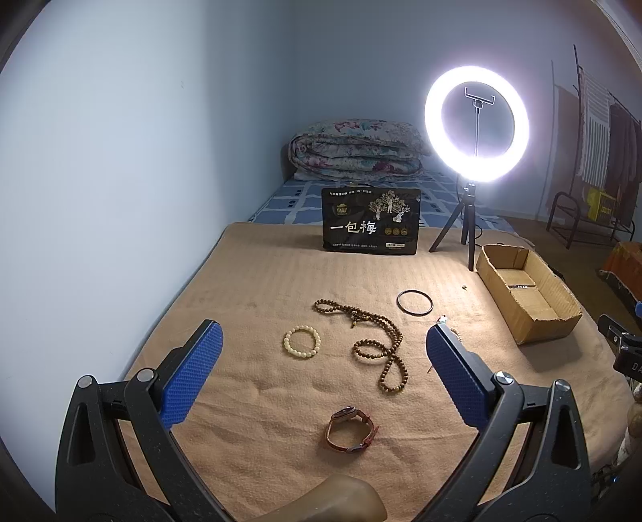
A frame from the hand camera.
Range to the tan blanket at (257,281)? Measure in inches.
20.0 in
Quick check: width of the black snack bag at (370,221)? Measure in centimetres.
16.2 cm
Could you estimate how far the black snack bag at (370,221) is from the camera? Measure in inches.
23.1 in
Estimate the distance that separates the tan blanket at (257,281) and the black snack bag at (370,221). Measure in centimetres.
30.0 cm
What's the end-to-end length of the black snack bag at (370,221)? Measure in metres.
0.238 m
